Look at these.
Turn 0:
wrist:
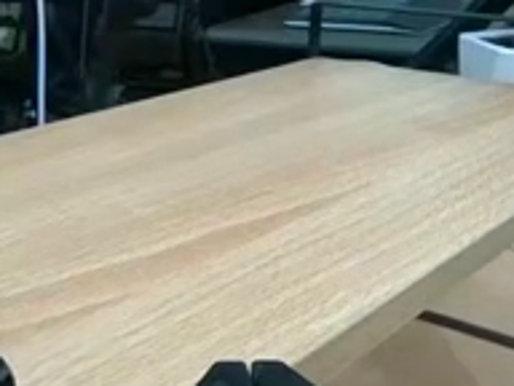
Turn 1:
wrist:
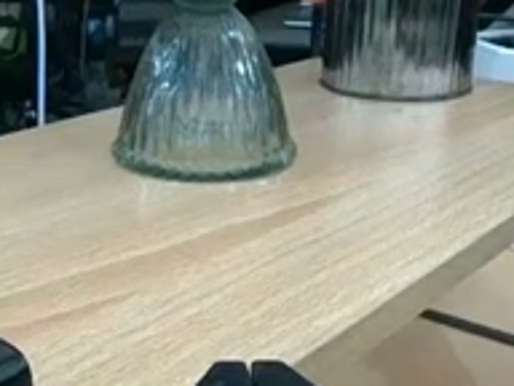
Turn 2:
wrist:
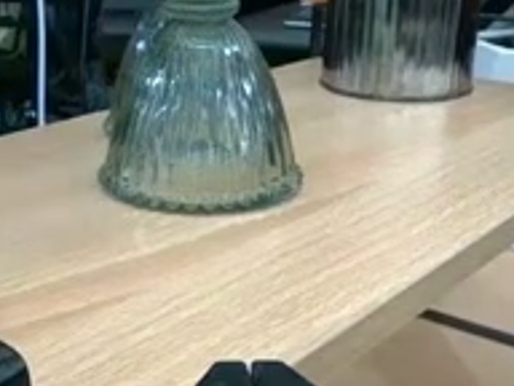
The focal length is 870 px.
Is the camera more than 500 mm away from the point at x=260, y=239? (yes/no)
No
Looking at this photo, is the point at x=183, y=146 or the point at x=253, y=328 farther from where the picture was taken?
The point at x=183, y=146
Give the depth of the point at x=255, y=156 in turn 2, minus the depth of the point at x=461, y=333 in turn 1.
-245 mm
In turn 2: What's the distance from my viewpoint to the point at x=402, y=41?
422 mm
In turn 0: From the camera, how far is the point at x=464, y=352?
498 mm
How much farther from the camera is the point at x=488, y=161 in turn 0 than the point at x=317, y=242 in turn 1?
83 mm
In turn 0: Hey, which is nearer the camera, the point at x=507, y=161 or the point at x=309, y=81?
The point at x=507, y=161
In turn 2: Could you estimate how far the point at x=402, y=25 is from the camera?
421 mm
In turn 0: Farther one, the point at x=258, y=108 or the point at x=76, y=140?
The point at x=258, y=108
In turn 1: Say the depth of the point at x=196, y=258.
227 mm
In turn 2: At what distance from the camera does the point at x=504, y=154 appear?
342 mm
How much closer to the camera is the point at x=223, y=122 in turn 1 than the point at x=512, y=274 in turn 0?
313 mm
